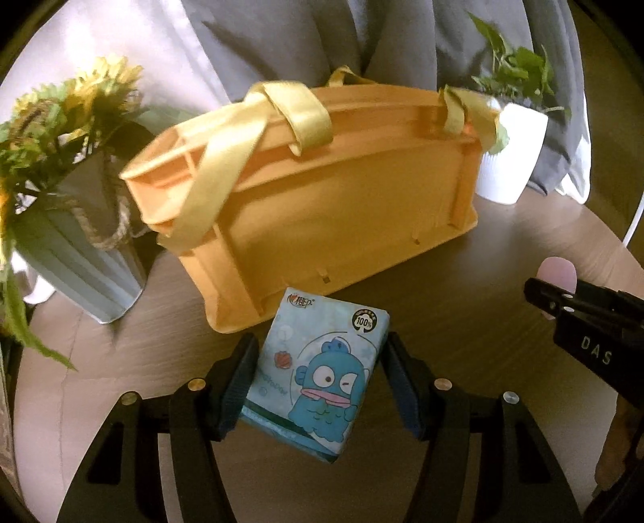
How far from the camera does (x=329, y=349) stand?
3.97 inches

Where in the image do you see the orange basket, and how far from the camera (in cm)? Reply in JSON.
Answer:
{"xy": [322, 209], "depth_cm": 15.4}

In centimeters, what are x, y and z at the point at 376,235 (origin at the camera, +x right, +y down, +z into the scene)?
(4.6, -3.0, 19.4)

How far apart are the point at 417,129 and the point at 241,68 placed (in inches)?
11.61

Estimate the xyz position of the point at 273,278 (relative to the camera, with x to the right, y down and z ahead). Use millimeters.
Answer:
(-34, 4, 180)

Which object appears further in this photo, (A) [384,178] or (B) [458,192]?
(B) [458,192]

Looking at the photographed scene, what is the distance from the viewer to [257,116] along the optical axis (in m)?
0.09

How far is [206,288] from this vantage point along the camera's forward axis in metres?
0.18

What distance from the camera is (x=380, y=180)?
155 mm

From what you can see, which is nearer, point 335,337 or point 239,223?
point 335,337

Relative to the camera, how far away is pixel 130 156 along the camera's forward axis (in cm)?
19.9

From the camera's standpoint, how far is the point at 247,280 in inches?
6.59

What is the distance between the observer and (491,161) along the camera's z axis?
250 mm

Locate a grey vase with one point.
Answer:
[77,258]

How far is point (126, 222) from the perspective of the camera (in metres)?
0.19

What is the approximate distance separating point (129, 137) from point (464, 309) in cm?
38.2

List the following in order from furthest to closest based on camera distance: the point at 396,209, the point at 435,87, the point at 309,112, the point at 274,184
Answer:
the point at 435,87 > the point at 396,209 > the point at 274,184 > the point at 309,112

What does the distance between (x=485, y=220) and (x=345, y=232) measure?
0.22 m

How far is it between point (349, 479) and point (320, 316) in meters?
0.11
